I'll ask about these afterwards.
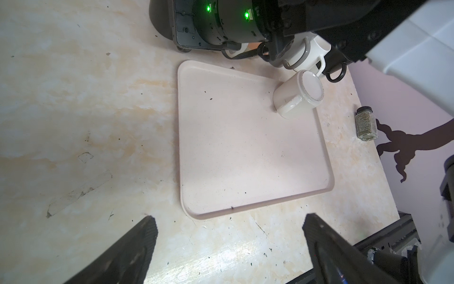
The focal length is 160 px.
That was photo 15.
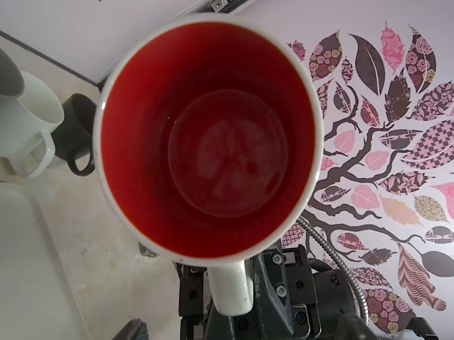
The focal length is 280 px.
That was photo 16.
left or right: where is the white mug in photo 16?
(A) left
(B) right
(A)
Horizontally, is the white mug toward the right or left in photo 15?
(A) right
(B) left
(A)
